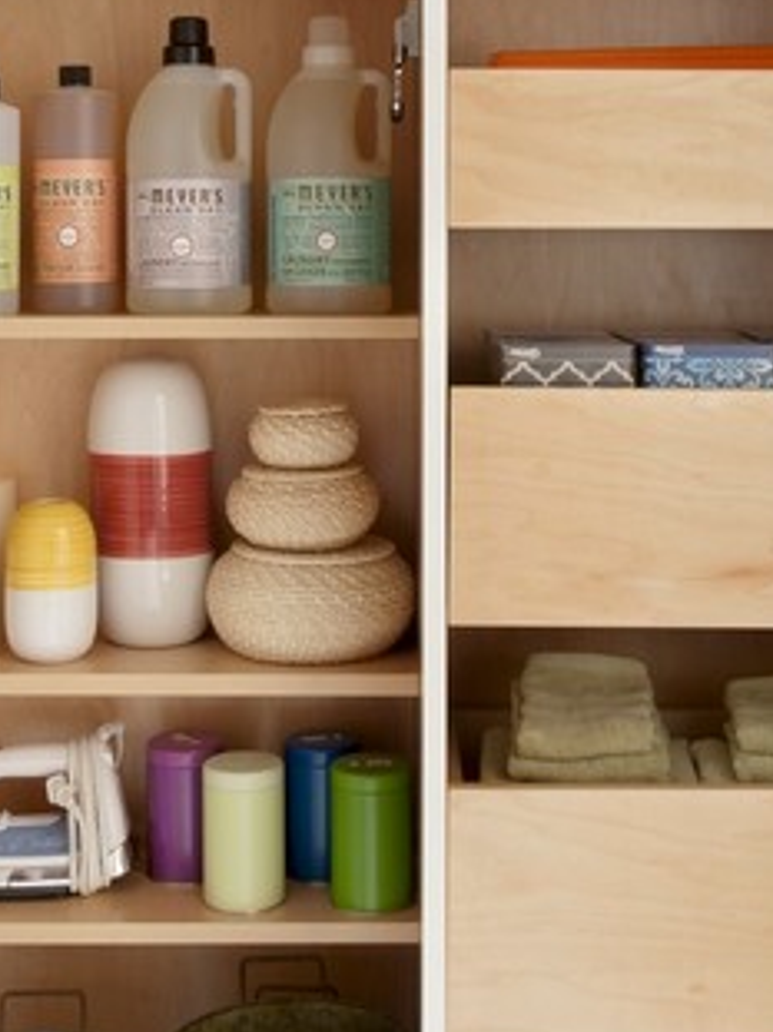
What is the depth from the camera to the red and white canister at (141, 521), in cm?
211.3
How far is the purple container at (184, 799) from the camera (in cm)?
210.7
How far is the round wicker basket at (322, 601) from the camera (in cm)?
201.0
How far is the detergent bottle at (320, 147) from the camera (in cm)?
206.4
